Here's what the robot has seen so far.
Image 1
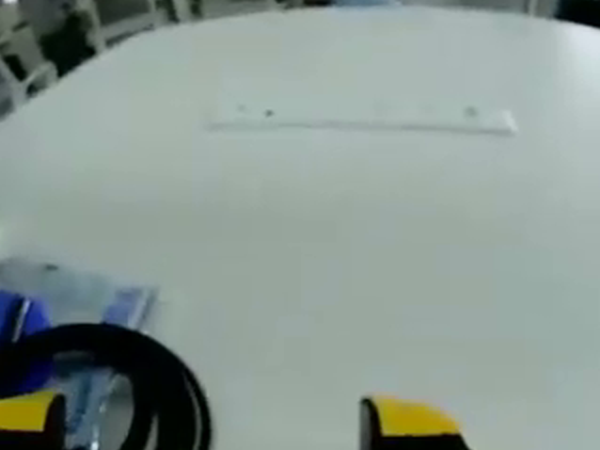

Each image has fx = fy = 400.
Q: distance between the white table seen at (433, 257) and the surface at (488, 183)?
9.0 centimetres

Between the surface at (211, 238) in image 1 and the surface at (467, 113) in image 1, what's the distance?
26.6 centimetres

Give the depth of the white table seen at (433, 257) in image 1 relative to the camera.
22.0 centimetres

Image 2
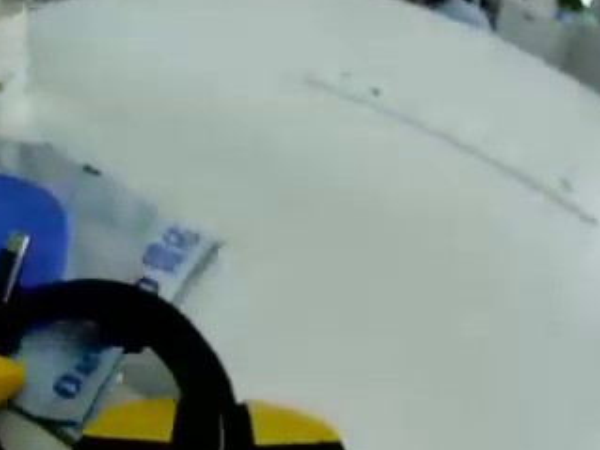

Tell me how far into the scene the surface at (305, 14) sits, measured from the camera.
51.3 centimetres

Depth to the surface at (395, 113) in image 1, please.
36.0 centimetres

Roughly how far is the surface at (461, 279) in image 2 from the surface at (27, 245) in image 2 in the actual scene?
20.3 centimetres

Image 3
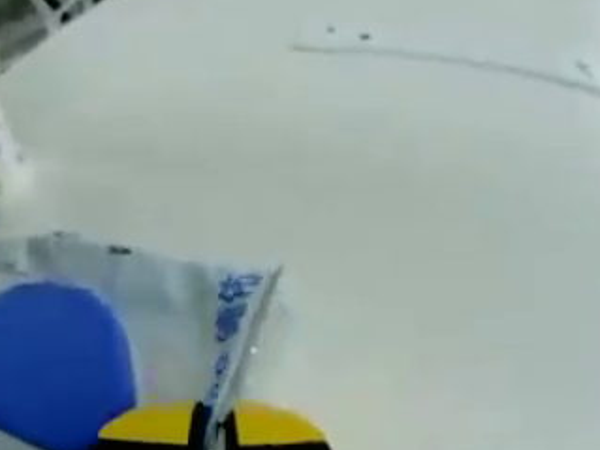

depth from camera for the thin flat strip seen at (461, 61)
27.4 centimetres

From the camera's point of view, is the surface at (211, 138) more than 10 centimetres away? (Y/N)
Y

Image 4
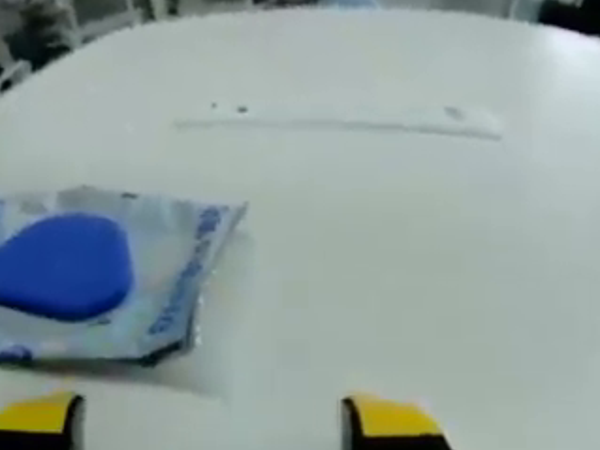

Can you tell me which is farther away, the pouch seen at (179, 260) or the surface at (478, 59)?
the surface at (478, 59)

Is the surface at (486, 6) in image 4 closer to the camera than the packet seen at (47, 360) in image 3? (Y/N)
N

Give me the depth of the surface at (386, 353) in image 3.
13.9 centimetres

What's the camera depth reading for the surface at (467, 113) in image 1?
35.0 centimetres

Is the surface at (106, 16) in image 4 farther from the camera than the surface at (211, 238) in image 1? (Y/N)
Y

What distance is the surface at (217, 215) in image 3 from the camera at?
19.2 centimetres

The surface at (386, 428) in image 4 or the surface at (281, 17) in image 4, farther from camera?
the surface at (281, 17) in image 4

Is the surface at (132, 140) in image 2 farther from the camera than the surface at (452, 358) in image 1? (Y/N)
Y

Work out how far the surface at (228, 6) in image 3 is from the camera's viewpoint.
41.9 centimetres

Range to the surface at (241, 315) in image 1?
20.0 centimetres

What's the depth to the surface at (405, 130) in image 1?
33.4 centimetres

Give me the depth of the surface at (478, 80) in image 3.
25.4 centimetres

